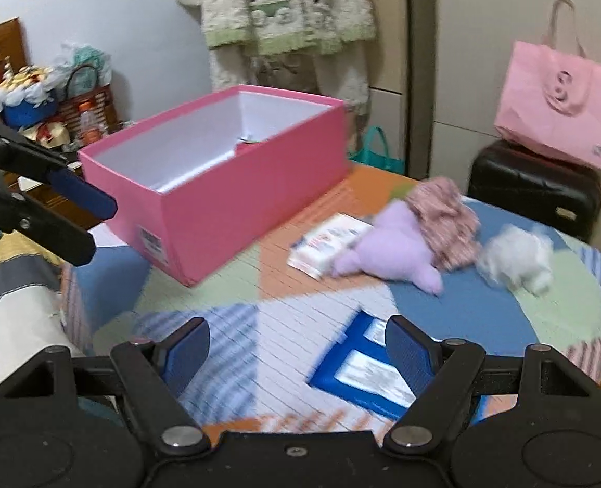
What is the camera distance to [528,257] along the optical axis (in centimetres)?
30.8

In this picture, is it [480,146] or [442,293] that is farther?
[480,146]

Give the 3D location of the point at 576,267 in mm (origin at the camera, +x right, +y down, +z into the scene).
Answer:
(305, 27, 350)

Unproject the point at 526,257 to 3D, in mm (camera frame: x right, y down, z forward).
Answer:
(205, 13, 308)

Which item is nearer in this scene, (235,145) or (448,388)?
(448,388)

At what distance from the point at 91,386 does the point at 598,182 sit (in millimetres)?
1081

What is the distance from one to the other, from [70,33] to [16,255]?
0.867 m

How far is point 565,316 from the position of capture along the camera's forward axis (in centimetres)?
29.9

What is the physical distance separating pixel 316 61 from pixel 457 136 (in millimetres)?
542

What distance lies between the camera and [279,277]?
377mm

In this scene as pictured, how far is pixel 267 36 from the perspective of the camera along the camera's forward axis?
96.9 centimetres

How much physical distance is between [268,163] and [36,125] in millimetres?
1086

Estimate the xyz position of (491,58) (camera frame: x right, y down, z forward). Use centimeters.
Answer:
(52.7, -50.5, 88.2)

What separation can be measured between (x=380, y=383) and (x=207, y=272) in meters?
0.208

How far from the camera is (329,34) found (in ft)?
3.535

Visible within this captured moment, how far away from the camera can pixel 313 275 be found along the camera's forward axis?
14.44 inches

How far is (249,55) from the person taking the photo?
102.7 cm

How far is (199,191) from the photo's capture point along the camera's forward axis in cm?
33.4

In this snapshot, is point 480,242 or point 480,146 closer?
point 480,242

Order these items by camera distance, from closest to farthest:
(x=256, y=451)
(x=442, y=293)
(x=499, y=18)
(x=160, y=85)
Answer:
(x=256, y=451) → (x=442, y=293) → (x=499, y=18) → (x=160, y=85)

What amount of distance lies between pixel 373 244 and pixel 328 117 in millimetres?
179

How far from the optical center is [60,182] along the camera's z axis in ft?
0.743

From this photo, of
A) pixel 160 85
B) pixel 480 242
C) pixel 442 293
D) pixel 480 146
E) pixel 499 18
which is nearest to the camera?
pixel 442 293
